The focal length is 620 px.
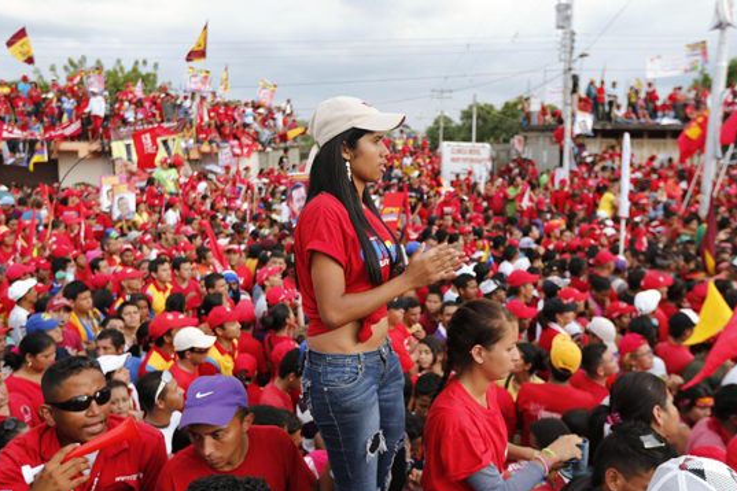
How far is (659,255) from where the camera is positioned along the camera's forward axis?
876 cm

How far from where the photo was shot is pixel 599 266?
808 cm

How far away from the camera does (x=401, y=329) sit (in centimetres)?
566

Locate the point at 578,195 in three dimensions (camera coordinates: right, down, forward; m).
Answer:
(5.44, -1.30, 15.98)

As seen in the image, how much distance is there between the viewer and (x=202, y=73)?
20480 mm

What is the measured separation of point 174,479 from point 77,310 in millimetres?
4477

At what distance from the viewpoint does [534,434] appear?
350 cm

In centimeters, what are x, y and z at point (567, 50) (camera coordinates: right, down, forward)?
(738, -725, 2296)

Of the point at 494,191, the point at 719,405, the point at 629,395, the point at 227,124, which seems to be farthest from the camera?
the point at 227,124

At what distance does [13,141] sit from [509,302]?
65.9ft

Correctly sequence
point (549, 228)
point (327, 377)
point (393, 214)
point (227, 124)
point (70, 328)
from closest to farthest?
point (327, 377) < point (70, 328) < point (393, 214) < point (549, 228) < point (227, 124)

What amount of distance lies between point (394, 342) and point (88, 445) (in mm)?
3355

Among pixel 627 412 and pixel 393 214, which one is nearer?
pixel 627 412

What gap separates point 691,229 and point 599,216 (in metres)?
1.87

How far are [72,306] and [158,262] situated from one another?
47.3 inches

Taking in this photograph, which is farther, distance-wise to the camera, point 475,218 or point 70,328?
point 475,218

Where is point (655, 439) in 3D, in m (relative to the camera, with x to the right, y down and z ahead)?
(1.11, 0.75, 2.38)

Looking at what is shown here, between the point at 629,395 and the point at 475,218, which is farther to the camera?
the point at 475,218

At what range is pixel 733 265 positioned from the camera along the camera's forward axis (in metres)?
7.66

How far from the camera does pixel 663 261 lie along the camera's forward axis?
8.60 metres

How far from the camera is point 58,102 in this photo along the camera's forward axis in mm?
23151

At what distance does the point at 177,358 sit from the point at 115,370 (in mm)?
495

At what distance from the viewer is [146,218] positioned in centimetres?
1298
